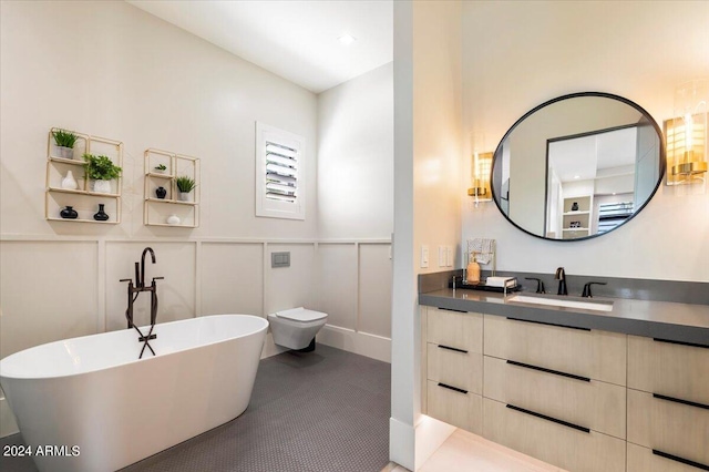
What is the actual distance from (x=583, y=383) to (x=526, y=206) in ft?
3.60

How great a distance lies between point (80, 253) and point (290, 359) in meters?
2.07

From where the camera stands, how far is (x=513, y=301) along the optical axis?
5.30 feet

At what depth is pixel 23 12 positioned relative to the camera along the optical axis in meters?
2.09

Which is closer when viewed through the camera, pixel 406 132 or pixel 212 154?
pixel 406 132

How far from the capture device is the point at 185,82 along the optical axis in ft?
9.50

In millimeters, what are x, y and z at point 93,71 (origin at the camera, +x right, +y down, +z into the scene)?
(-1960, -1236, 2381)

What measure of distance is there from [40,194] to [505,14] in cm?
336

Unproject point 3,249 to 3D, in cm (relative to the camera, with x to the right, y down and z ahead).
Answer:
(-223, 9, 202)

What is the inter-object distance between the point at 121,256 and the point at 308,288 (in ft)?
6.43

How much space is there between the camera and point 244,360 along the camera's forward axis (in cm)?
220

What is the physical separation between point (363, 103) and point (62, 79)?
2570mm

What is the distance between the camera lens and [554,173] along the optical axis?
197cm

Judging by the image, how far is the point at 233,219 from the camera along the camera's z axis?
3.24m

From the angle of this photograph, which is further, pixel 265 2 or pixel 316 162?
pixel 316 162

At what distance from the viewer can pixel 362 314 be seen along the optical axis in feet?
11.6

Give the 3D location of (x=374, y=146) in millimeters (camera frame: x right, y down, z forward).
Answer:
(224, -973, 3457)

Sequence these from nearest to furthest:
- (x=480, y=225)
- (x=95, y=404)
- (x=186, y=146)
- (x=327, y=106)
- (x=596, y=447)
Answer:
(x=596, y=447), (x=95, y=404), (x=480, y=225), (x=186, y=146), (x=327, y=106)

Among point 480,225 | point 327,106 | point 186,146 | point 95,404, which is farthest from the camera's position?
point 327,106

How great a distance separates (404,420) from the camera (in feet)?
5.90

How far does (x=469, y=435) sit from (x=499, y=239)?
129 cm

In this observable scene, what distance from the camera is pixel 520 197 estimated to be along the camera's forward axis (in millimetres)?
2082

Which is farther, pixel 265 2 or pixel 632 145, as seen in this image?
pixel 265 2
